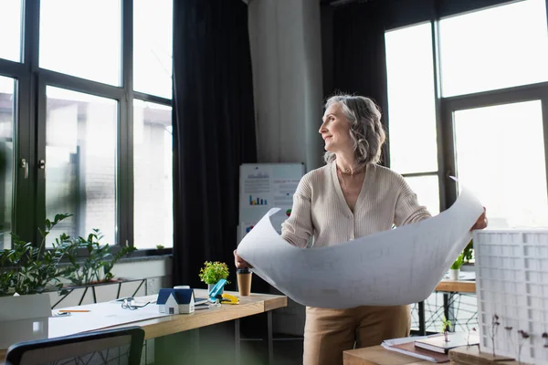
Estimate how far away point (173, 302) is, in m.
2.027
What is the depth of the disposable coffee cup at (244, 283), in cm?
261.7
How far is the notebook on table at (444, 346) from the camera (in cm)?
132.4
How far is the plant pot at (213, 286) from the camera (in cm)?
256.8
